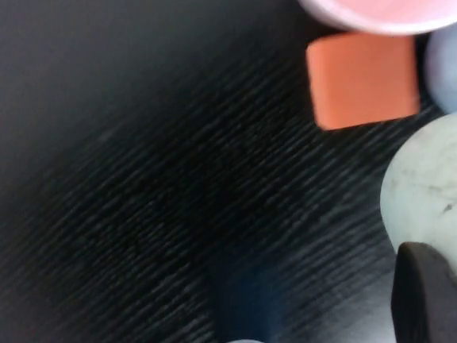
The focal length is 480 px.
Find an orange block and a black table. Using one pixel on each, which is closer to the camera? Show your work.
Orange block: pixel (364, 80), depth ≈ 21.5 cm
Black table: pixel (144, 161), depth ≈ 26.4 cm
Compare the depths: 21.5 < 26.4
Answer: orange block
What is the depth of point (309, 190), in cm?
26.6
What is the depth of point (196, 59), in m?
0.257
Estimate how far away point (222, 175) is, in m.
0.264
